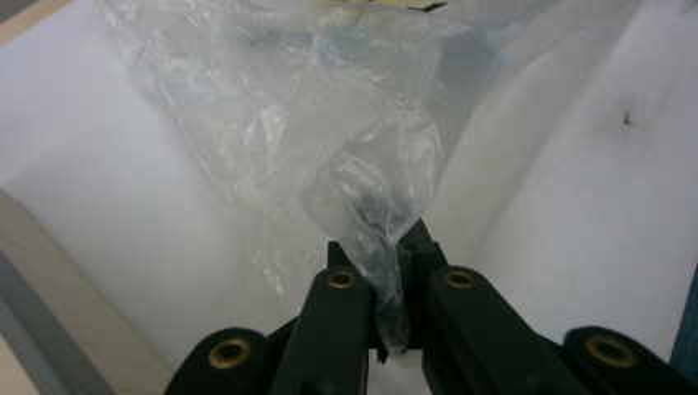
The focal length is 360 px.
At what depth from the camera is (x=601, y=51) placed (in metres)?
0.223

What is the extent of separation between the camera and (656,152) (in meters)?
0.185

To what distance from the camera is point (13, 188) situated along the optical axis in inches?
8.91

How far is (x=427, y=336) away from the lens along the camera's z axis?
7.6 cm

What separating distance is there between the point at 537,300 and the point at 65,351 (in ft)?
0.553

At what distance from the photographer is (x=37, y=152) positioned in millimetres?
240

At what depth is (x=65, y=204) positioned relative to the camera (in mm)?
214

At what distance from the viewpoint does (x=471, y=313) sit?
61 mm

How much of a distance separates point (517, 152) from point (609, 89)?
2.89 inches

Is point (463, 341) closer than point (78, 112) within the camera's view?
Yes

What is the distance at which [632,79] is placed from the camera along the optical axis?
21.0cm

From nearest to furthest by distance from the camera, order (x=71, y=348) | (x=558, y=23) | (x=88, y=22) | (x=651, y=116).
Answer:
(x=71, y=348) < (x=651, y=116) < (x=558, y=23) < (x=88, y=22)

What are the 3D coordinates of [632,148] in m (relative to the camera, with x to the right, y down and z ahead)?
(0.150, -0.026, 0.187)

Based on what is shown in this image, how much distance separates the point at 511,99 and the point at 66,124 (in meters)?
0.299

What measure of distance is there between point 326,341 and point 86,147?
25.5 centimetres

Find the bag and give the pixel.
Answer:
(362, 165)

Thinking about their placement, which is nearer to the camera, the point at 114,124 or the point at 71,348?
the point at 71,348

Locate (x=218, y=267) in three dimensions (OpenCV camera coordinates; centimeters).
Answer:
(-6.7, 3.6, 18.2)
